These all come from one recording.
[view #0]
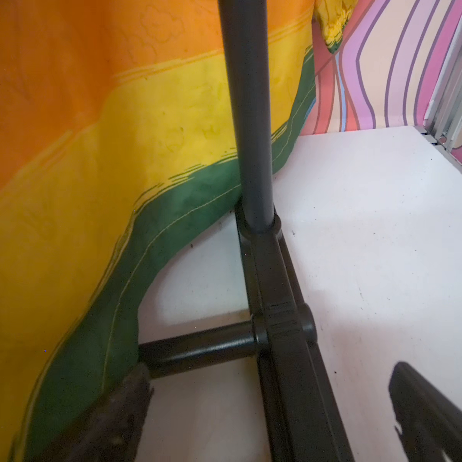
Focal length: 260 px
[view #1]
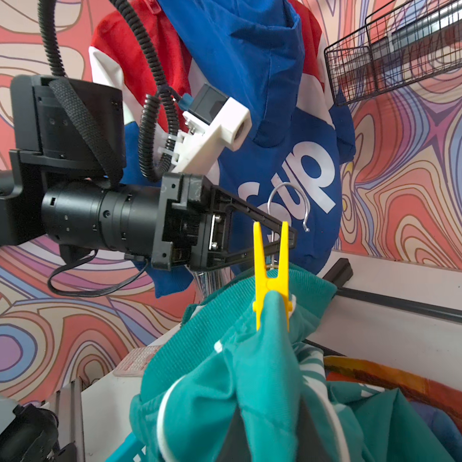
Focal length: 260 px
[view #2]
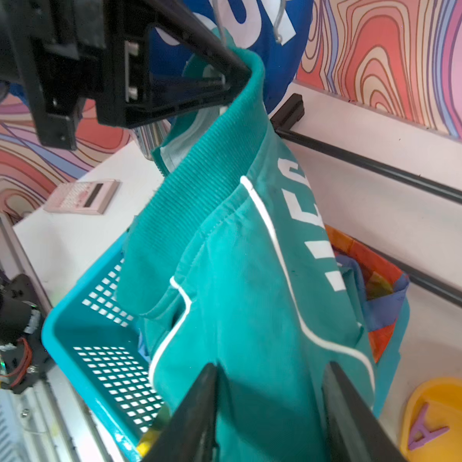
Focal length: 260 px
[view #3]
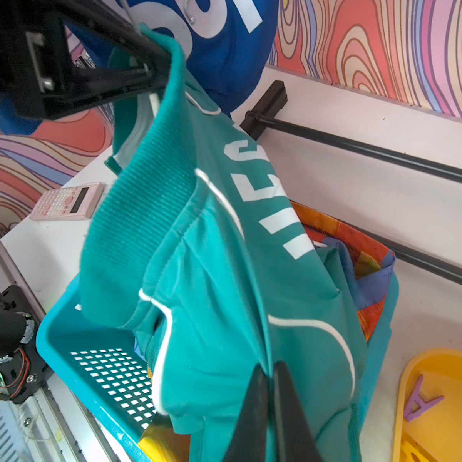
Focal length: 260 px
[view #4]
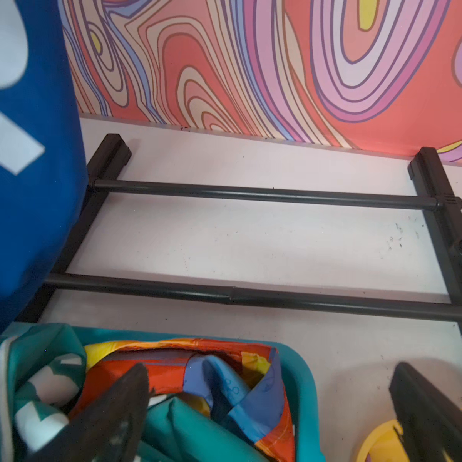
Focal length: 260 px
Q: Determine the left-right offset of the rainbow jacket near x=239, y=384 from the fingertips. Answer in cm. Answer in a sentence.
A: I need to move sideways to line up with the rainbow jacket near x=239, y=384, and the move is 2.2 cm left.
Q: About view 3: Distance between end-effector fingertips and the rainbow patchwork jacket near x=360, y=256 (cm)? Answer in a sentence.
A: Measured at the fingertips, my distance to the rainbow patchwork jacket near x=360, y=256 is 20.1 cm.
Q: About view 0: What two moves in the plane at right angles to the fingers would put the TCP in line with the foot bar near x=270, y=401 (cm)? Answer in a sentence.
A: The end effector points straight at the foot bar near x=270, y=401 after shifting 0.0 cm right and 4.4 cm down.
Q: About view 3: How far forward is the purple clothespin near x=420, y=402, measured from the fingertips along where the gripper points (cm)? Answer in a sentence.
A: Only counting the approach direction, the purple clothespin near x=420, y=402 is forward of the fingertip plane by 12.0 cm.
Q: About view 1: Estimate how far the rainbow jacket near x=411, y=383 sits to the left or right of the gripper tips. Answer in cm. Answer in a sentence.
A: The sideways correction needed to align the end effector with the rainbow jacket near x=411, y=383 is 12.9 cm right.
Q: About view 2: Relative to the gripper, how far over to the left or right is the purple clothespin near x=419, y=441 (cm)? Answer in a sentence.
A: Taken left-right from the claw, the purple clothespin near x=419, y=441 is located 16.4 cm right.
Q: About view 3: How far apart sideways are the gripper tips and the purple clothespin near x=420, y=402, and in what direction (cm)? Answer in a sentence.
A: The TCP must translate sideways to align with the purple clothespin near x=420, y=402, by 17.0 cm right.
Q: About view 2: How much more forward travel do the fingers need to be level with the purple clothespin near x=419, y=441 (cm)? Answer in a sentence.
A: Only counting the approach direction, the purple clothespin near x=419, y=441 is forward of the fingertip plane by 9.6 cm.
